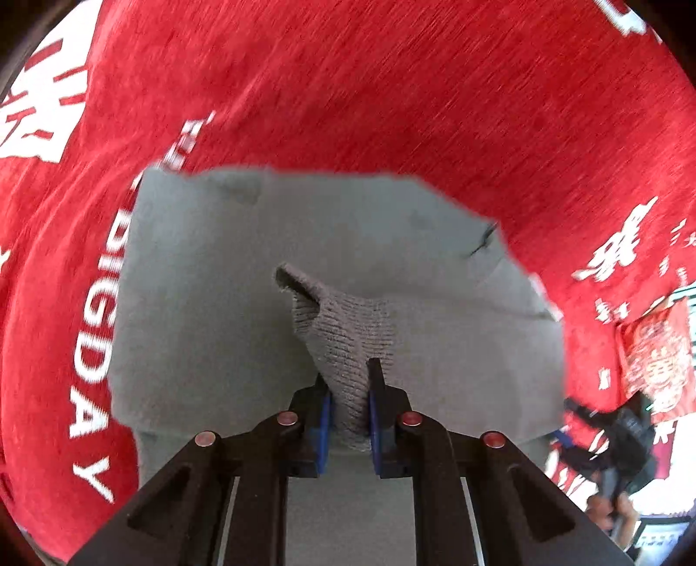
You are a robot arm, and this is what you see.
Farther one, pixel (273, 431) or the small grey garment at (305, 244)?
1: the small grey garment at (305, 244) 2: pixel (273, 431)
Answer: 1
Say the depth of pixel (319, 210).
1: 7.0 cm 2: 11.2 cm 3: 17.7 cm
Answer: 3
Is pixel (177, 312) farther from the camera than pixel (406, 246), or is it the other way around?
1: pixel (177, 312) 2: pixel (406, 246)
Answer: 2
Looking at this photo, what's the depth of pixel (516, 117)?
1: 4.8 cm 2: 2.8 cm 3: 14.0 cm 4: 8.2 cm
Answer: 3
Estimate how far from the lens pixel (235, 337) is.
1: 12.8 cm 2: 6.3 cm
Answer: 1
